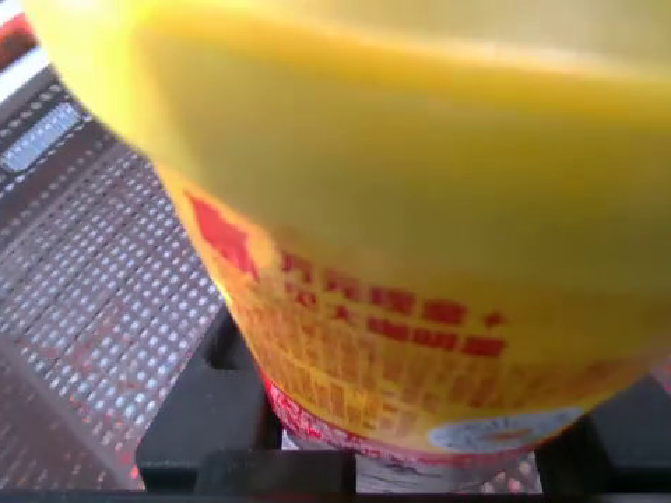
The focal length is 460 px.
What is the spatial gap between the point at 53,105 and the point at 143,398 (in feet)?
0.77

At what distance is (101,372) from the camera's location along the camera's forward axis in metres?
0.33

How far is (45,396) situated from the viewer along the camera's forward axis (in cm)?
32.3

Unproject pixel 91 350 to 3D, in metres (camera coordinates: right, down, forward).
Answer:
(-0.177, 0.072, 0.344)

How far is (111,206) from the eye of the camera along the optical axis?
38.4 cm

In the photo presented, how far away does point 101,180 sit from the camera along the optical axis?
0.39 meters

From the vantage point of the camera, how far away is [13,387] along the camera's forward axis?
320 millimetres

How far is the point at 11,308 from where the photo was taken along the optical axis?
14.60 inches

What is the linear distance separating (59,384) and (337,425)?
33.8cm

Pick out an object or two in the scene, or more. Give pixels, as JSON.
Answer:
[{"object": "chip can", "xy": [417, 238]}]

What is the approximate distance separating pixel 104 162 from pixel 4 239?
0.319 ft

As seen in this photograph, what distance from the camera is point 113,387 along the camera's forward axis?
1.073 feet

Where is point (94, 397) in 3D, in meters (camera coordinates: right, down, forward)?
(-0.167, 0.102, 0.327)

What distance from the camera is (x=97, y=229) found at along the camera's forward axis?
37.9cm

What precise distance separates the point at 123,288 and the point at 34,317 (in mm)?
78
